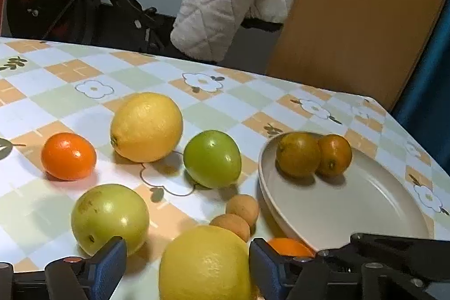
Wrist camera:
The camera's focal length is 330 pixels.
Q: A person facing toward the camera: which side of the lemon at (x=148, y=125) is the bright orange at (x=69, y=157) on for them, left or right?
A: right
Q: If this image had been mistakenly mirrored left-to-right, on which side of the lemon would the bright orange at (x=69, y=157) appear, right or left?
A: right
